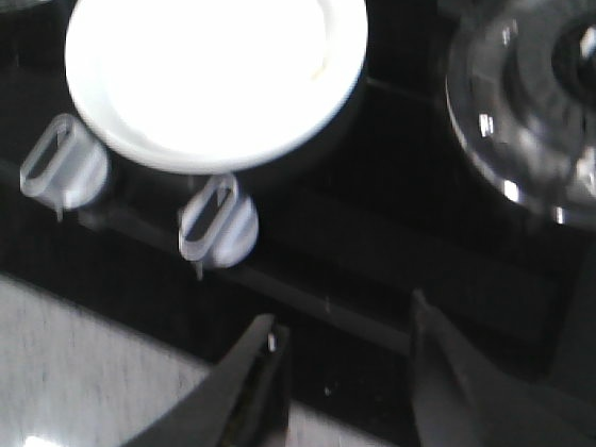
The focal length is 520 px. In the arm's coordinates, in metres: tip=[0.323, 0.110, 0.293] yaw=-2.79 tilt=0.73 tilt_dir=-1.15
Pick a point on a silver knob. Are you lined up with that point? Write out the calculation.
Silver knob: at (65, 170)
Where the gripper would land if lowered vertically: (370, 385)
Gap right in the image ≈ -0.160 m
Gap up in the image ≈ 0.112 m
Image right, in the arm's axes = (cos(yaw), sin(yaw)) = (cos(-2.79), sin(-2.79)) = (-0.939, -0.344)
Image up, in the arm's axes = (-sin(yaw), cos(yaw)) = (0.344, -0.939)
Move = gap right × image right + gap up × image up = -0.160 × (-0.939, -0.344) + 0.112 × (0.344, -0.939) = (0.189, -0.050) m
New position = tip + move = (0.323, 0.110) + (0.189, -0.050) = (0.512, 0.060) m
Distance to move = √(0.189² + (-0.050)²) = 0.196 m
Lined up (within 0.02 m)? 0.196 ≥ 0.02, so no
